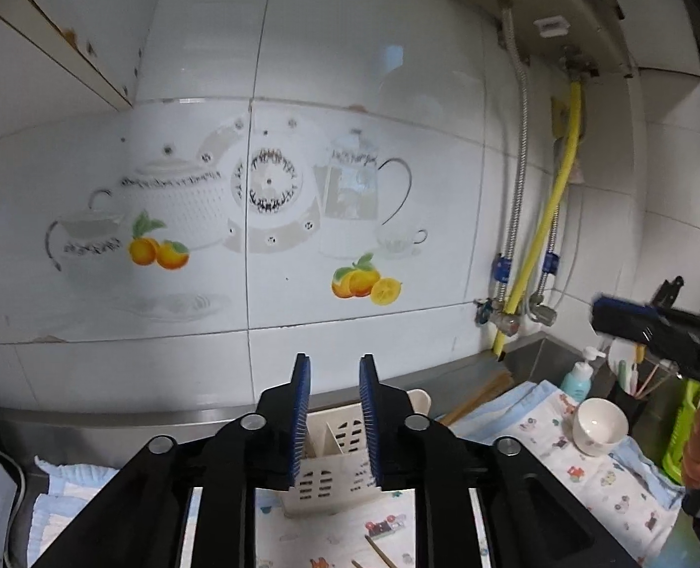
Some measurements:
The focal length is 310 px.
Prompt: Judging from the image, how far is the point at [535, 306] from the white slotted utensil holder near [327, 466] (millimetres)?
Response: approximately 474 millimetres

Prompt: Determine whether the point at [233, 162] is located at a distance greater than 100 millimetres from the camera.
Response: yep

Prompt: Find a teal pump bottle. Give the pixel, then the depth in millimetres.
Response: [579, 374], 478 millimetres

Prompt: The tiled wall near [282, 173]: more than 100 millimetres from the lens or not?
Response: yep

